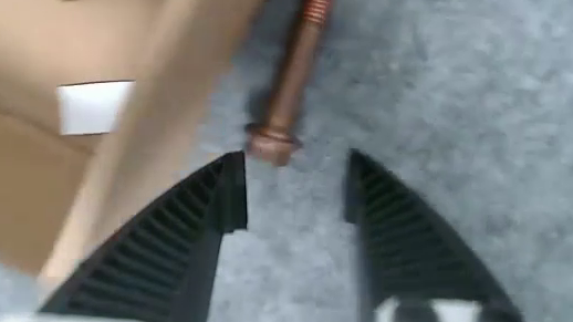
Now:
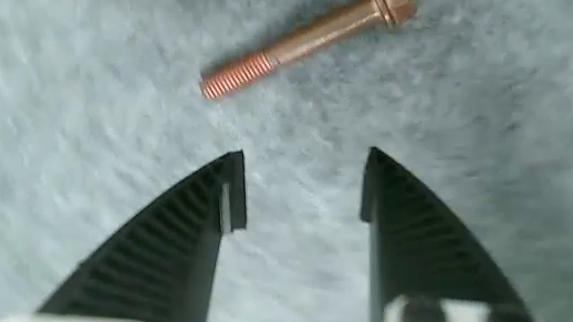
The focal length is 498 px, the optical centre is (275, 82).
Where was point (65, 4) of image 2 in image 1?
hidden
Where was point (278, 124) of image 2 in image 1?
out of view
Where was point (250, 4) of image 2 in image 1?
[286, 320]
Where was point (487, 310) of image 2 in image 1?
on the gripper
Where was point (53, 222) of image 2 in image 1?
out of view
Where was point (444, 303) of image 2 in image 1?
on the gripper
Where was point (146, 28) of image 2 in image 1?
out of view
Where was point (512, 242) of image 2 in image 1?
out of view
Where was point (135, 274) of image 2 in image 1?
on the gripper
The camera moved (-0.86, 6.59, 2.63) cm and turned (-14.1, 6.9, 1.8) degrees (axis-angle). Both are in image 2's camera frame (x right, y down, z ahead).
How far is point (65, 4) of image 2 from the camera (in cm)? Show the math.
Match in image 1: hidden, so can't triangulate
Estimated depth ≈ 17.3 cm
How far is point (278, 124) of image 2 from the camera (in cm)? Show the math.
Match in image 1: out of view, so can't triangulate
Estimated depth ≈ 18.4 cm
